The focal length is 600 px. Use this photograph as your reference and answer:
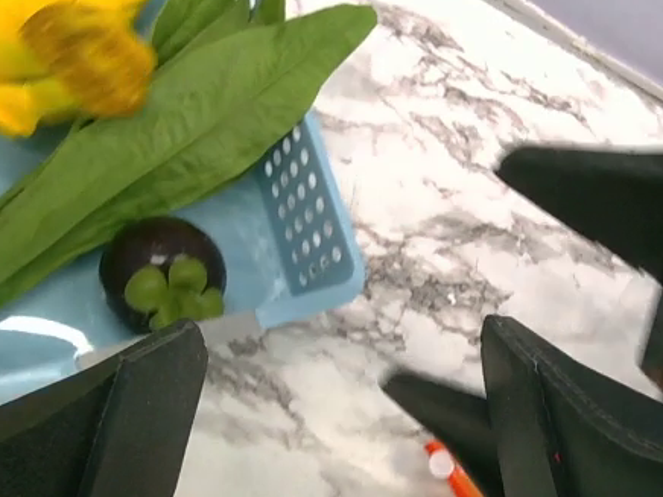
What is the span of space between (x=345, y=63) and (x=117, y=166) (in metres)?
0.23

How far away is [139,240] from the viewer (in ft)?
1.00

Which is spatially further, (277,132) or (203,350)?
(277,132)

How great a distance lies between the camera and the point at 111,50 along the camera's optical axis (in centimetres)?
26.9

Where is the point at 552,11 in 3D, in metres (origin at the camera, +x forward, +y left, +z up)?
(0.601, -0.228, 0.245)

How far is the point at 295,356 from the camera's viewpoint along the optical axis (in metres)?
0.37

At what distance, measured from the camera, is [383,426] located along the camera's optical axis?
38.2 centimetres

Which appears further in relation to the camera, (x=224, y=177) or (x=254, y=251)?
(x=254, y=251)

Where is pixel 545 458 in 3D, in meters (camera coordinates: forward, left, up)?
(0.097, -0.036, -0.035)

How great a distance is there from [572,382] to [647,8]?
0.61 m

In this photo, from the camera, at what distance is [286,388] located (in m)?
0.37

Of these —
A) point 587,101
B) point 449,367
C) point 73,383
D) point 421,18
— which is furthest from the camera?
point 587,101

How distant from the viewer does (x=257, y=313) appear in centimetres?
28.6

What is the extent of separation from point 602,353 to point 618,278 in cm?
7.5

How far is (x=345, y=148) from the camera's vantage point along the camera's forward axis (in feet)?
1.45

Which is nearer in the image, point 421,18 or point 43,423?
point 43,423

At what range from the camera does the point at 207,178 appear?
0.33 metres

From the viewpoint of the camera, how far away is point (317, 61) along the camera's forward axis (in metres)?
0.33

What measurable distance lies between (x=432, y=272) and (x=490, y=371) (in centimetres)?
29.8

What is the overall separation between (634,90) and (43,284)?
58.7 cm

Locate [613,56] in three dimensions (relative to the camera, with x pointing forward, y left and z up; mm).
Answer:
(621, -303, 206)

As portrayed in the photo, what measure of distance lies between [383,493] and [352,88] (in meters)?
0.29

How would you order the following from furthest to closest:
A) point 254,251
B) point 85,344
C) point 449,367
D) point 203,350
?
point 449,367
point 254,251
point 85,344
point 203,350
